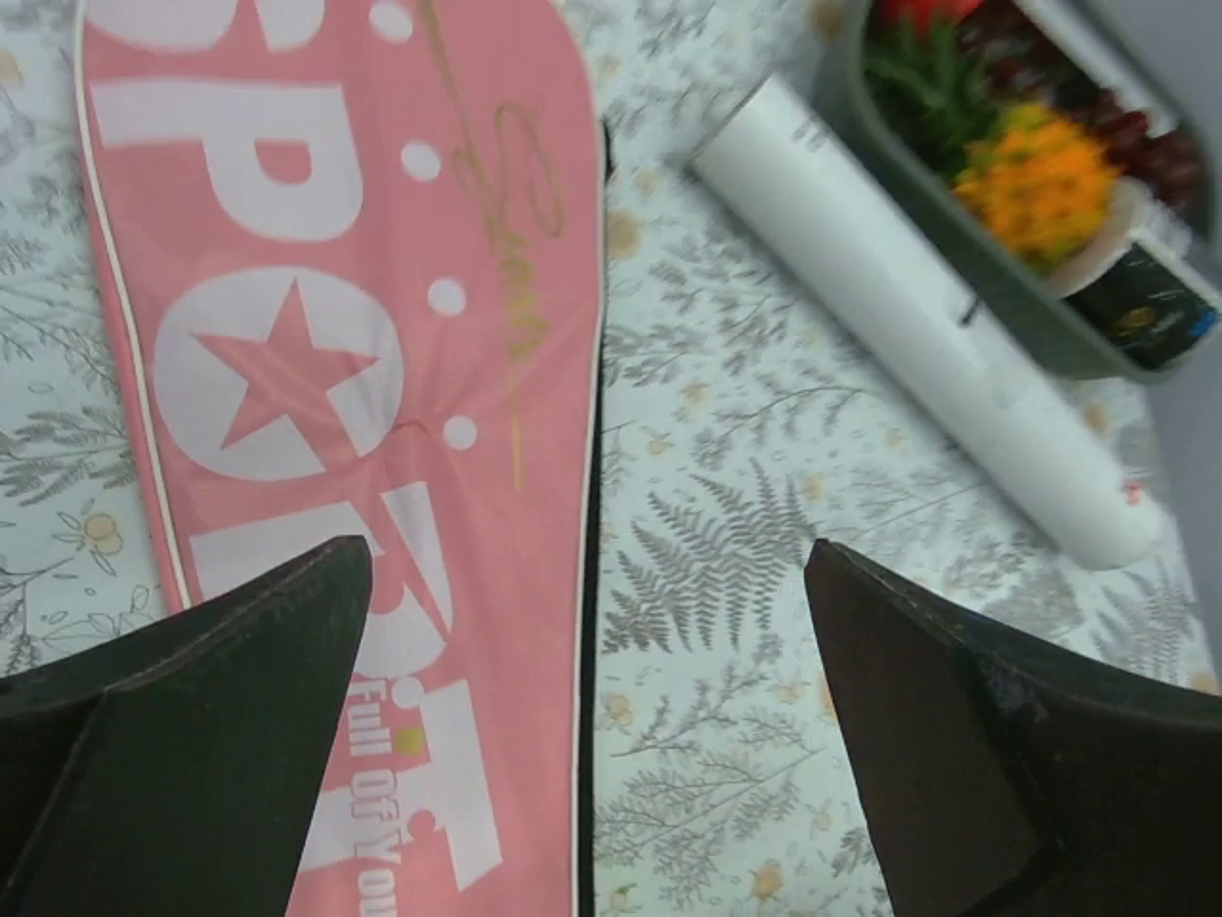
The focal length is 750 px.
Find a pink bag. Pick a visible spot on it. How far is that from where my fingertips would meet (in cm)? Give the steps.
Where the fingertips would meet: at (589, 556), depth ≈ 14.9 cm
Pink bag: at (346, 191), depth ≈ 35.9 cm
Ahead = object depth − fingertip depth = 35.9 − 14.9 = 21.0 cm
Right of the fingertips ≈ -11.9 cm
Down from the fingertips ≈ -15.0 cm
Total distance = √(ahead² + right² + down²) = √(21.0² + (-11.9)² + (-15.0)²) = 28.4 cm
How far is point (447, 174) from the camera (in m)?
0.371
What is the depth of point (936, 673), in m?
0.096
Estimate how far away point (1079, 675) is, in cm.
8.3
